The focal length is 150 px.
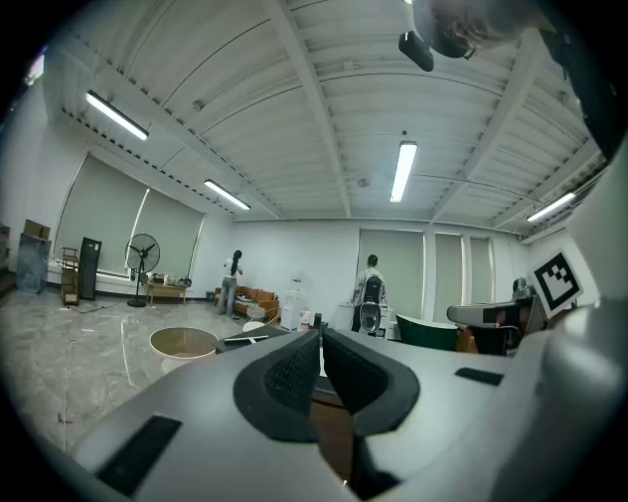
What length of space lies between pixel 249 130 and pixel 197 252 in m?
3.58

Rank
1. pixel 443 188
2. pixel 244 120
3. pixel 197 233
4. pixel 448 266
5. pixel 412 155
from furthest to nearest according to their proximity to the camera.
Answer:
pixel 197 233 > pixel 448 266 > pixel 443 188 > pixel 244 120 > pixel 412 155

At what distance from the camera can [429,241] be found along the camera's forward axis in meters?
2.88

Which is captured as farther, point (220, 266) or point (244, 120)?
point (220, 266)

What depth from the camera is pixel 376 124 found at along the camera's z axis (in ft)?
4.28

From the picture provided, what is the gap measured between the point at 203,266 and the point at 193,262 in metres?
0.34

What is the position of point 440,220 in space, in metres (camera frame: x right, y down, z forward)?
(2.800, -0.687, 2.684)

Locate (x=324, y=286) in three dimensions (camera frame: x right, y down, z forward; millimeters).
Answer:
(237, 820, 3356)

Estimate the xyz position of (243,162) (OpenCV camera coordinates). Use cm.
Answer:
(-119.1, -150.3, 219.5)

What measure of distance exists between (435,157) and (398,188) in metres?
0.68

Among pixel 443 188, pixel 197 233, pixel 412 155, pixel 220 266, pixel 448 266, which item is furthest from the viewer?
pixel 220 266

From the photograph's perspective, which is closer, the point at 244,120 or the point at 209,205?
the point at 244,120

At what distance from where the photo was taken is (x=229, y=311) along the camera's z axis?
301.5 cm

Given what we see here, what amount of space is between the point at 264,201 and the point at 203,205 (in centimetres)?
210.1

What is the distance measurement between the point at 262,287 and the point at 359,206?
317.2 centimetres

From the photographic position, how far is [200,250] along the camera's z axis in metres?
3.70

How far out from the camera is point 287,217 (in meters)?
3.88

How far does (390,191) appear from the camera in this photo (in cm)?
247.1

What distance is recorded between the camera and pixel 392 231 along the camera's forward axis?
325.0 cm

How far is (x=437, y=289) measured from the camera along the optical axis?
103.90 inches

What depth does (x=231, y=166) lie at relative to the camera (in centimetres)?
228.8

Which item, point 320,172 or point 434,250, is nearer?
point 320,172

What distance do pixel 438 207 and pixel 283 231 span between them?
3720 millimetres
